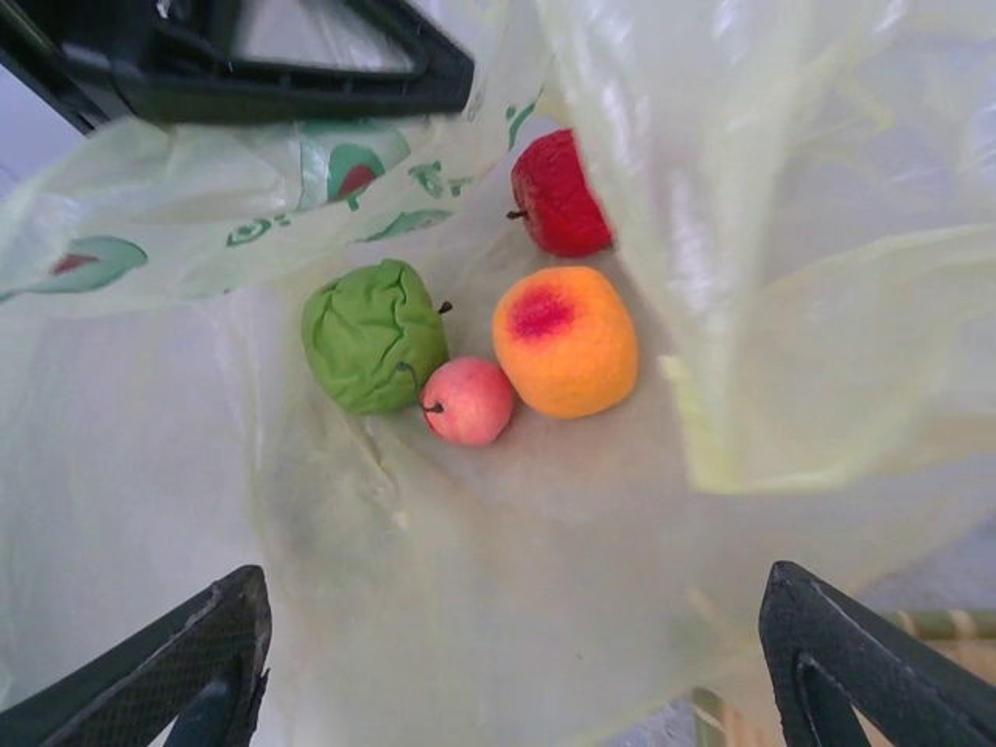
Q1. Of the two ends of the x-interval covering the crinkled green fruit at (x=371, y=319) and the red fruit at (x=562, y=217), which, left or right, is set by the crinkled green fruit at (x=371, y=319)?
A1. left

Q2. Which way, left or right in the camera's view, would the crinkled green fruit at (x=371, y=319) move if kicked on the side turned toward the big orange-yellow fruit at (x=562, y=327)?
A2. left

